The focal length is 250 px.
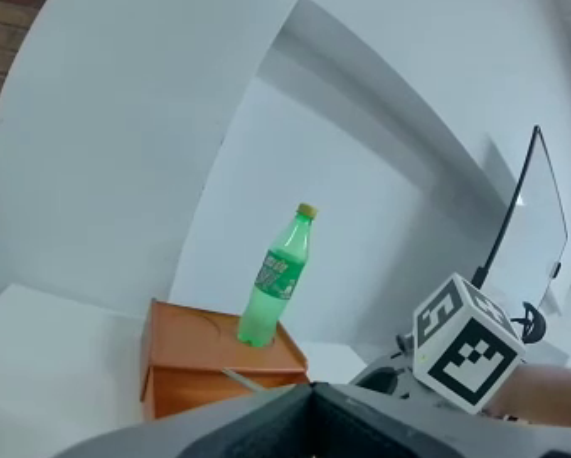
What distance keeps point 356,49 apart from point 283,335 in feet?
2.231

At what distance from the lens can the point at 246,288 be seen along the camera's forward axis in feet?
2.384

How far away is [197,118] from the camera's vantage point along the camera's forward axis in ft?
1.368

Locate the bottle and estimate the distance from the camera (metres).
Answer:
(278, 276), 0.370 metres

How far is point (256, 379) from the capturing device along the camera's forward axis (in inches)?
13.08

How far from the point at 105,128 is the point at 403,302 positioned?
1.144m

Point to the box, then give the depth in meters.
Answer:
(206, 357), 0.312 meters

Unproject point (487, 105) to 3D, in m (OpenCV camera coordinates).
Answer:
(0.714, -0.474, 0.729)

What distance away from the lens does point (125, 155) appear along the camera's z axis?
386 millimetres

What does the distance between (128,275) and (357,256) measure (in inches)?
27.17

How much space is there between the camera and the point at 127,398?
25.6cm

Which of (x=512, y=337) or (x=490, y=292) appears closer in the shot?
(x=512, y=337)

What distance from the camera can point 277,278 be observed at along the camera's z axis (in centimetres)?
37.0

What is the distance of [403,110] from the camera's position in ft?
2.373

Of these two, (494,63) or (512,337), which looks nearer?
(512,337)

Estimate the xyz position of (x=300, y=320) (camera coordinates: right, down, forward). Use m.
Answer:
(0.050, 0.315, 0.830)

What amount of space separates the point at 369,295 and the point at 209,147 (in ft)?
2.555

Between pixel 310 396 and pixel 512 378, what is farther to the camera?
pixel 512 378

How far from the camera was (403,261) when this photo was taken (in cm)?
94.6
